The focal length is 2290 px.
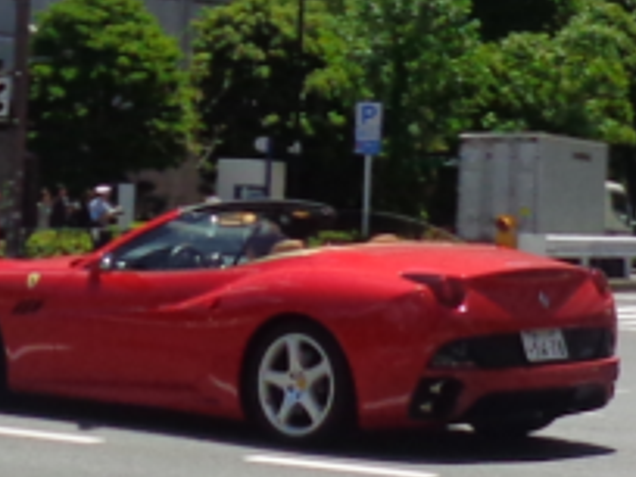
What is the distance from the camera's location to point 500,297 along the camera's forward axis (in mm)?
12423

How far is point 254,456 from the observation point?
12302 millimetres

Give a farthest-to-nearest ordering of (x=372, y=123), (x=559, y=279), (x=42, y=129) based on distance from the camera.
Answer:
(x=42, y=129)
(x=372, y=123)
(x=559, y=279)

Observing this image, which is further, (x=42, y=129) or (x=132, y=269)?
(x=42, y=129)

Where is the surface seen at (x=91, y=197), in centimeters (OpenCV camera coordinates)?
(-504, -90, 5091)

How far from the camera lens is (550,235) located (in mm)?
46949

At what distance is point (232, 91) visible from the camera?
191 feet

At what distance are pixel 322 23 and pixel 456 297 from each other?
47652 mm

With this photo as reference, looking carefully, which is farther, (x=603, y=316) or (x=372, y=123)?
(x=372, y=123)

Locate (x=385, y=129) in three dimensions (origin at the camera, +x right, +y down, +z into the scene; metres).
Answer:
(1.52, -2.49, 52.48)

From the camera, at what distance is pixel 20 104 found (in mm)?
35284

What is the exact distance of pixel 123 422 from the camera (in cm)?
1375

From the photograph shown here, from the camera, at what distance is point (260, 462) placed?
39.5 ft

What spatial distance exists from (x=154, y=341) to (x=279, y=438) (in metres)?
1.00

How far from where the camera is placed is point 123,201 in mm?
46377

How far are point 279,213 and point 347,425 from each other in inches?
66.1

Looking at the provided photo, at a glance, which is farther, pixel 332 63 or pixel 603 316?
pixel 332 63

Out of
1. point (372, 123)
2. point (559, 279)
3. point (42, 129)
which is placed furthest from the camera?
point (42, 129)

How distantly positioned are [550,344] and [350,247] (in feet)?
4.53

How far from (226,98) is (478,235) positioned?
12058 millimetres

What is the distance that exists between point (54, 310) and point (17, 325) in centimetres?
35

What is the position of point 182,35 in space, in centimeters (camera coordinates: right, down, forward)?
(-401, -599, 6767)

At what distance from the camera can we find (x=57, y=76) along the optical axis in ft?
171
